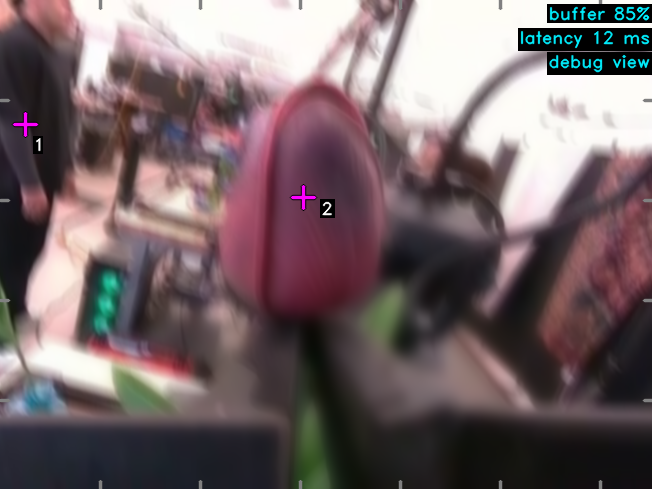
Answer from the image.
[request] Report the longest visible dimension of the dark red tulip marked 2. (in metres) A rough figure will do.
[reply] 0.05 meters
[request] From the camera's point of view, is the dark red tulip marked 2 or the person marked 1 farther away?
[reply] the person
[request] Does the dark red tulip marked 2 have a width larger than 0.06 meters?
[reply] nope
